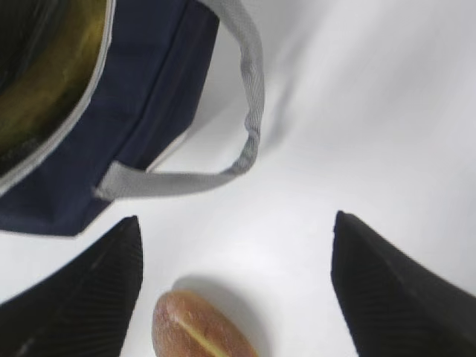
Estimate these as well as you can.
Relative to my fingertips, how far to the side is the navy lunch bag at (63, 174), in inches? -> 3.3 in to the left
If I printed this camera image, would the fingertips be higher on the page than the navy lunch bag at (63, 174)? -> no
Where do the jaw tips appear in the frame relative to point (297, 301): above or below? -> above
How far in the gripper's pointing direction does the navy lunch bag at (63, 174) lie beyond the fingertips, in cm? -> 6.7 cm
